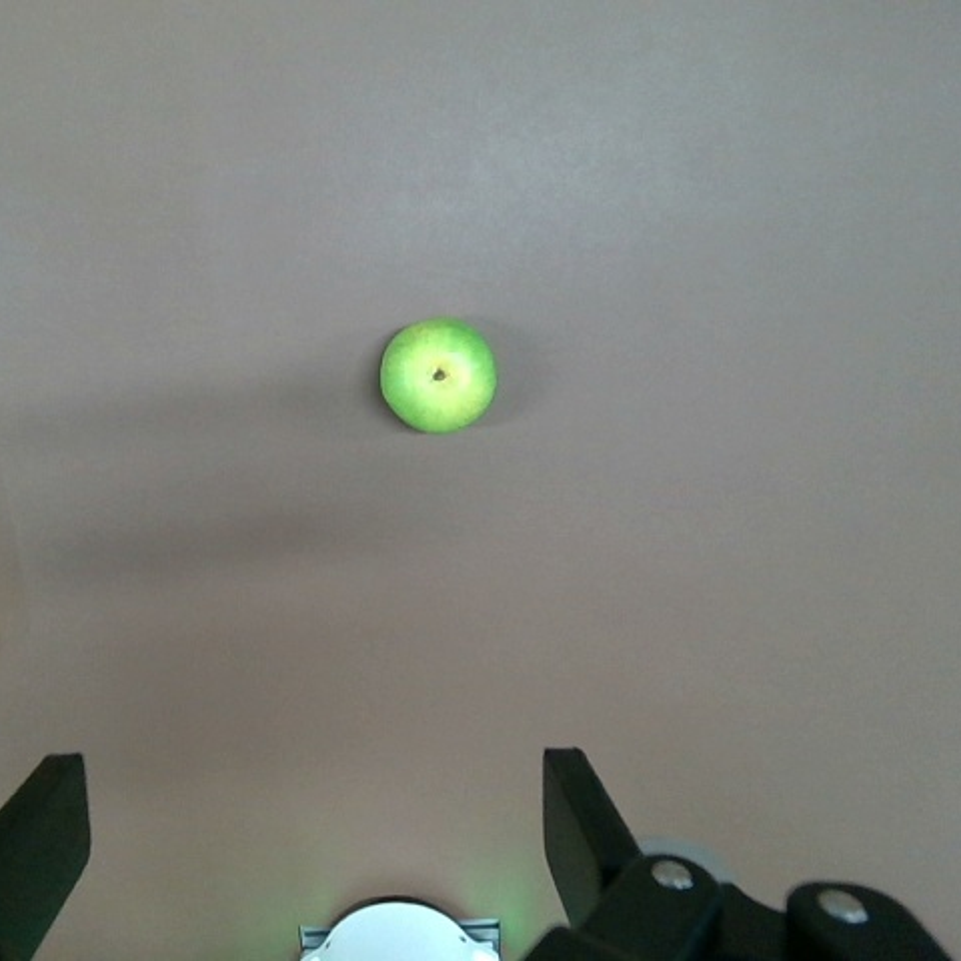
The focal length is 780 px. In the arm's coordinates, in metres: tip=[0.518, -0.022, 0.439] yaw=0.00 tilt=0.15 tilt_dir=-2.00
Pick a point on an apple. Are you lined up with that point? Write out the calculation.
Apple: at (435, 365)
Going straight down, the gripper lands at: (382, 417)
Gap right in the picture: about 0.037 m
Gap up in the picture: about 0.046 m
Picture right, in the arm's axes = (cos(yaw), sin(yaw)) = (cos(0.00), sin(0.00)) = (1.000, 0.000)
Picture up, in the arm's axes = (-sin(yaw), cos(yaw)) = (0.000, 1.000)
Move = gap right * picture right + gap up * picture up = 0.037 * (1.000, 0.000) + 0.046 * (0.000, 1.000) = (0.037, 0.046) m
New position = tip + move = (0.518, -0.022) + (0.037, 0.046) = (0.555, 0.024) m
Length of the move = sqrt(0.037^2 + 0.046^2) = 0.059 m
Lined up (within 0.02 m)? 0.059 >= 0.02, so no
